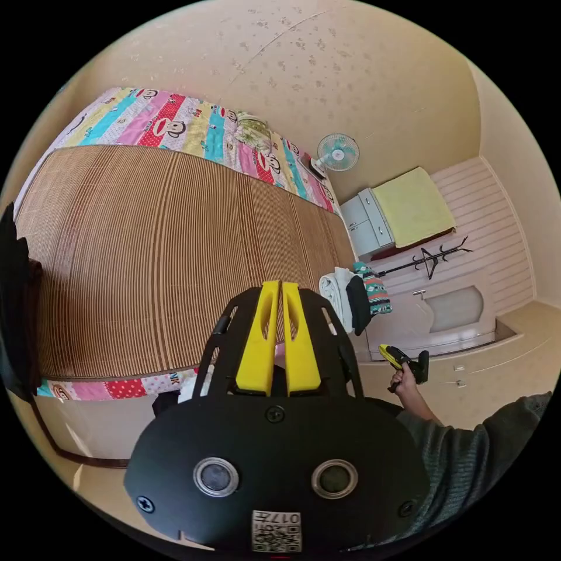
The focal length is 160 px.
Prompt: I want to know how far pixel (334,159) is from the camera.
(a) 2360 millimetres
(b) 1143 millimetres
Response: (b) 1143 millimetres

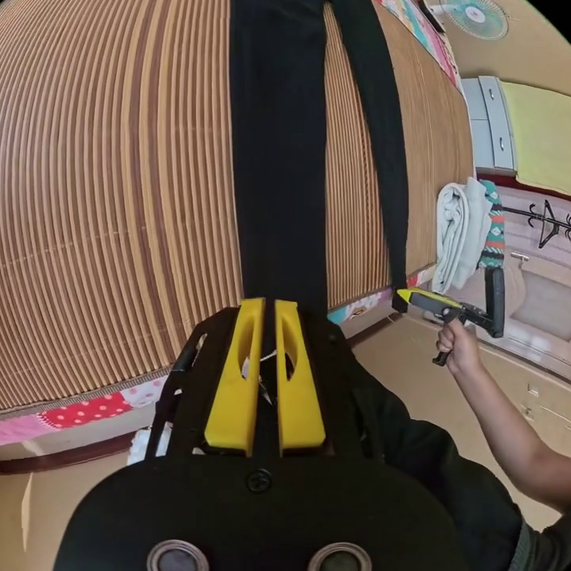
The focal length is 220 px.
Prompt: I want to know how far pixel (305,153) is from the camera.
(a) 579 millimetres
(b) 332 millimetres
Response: (b) 332 millimetres

